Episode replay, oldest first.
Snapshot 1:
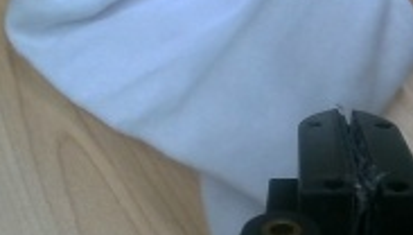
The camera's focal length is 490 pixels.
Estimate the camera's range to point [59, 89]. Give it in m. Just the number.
0.168

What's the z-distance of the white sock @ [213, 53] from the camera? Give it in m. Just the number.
0.165

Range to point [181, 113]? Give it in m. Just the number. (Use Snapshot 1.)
0.153

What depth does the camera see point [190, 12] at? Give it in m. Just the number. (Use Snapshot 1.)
0.171

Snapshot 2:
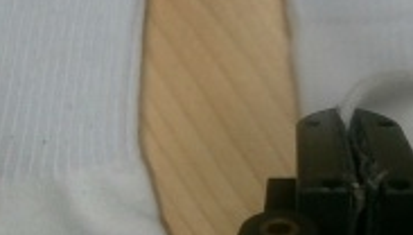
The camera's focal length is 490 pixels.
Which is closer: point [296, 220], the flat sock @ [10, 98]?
point [296, 220]

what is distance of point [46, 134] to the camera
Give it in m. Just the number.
0.157

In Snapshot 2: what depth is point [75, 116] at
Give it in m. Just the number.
0.158

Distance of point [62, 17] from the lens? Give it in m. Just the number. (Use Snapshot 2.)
0.168

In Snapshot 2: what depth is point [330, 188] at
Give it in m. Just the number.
0.076

